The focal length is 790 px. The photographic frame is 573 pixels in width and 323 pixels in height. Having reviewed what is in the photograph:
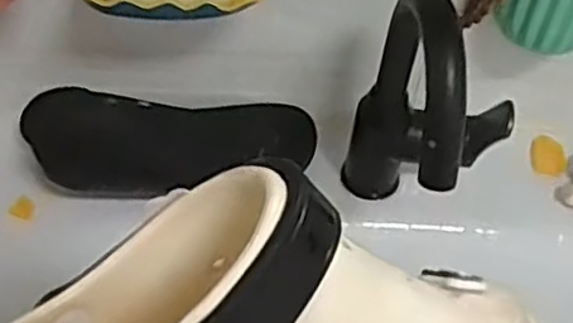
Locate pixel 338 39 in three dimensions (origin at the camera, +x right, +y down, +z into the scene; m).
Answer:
(0.044, -0.104, 0.676)

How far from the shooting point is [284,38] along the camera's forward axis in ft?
2.245

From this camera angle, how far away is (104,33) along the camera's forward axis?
646 millimetres

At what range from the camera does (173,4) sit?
0.512m

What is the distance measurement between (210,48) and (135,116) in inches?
3.47

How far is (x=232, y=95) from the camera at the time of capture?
2.290 ft

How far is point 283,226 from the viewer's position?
0.720 ft

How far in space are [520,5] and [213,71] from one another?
26.0 cm

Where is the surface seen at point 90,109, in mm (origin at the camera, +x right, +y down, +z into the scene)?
(-164, -44, 652)

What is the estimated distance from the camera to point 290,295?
0.704 ft

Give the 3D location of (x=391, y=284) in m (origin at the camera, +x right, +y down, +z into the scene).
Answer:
(0.032, 0.037, 0.245)

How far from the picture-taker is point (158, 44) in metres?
0.667

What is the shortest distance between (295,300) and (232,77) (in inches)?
19.41

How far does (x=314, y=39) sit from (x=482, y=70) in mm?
141

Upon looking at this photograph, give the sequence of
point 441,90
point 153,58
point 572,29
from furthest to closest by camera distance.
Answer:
point 153,58 → point 572,29 → point 441,90

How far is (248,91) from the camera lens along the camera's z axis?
698mm

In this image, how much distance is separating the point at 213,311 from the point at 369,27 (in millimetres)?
495

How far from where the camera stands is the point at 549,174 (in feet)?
2.296

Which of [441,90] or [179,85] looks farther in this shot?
[179,85]

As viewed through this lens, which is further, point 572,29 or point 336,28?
point 336,28

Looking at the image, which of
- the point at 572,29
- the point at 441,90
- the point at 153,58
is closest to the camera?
the point at 441,90

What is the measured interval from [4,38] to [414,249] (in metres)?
0.378
